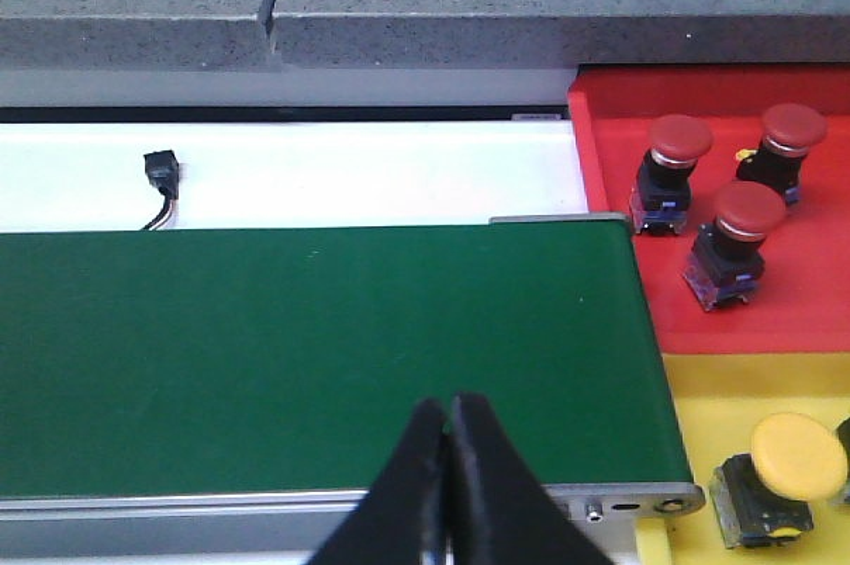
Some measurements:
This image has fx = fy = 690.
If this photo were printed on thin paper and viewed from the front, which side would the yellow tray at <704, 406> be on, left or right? right
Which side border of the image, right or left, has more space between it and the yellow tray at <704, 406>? left
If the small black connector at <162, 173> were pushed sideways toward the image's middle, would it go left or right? right
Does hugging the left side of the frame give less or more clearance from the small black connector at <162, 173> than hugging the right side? less
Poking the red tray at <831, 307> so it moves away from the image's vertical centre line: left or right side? left
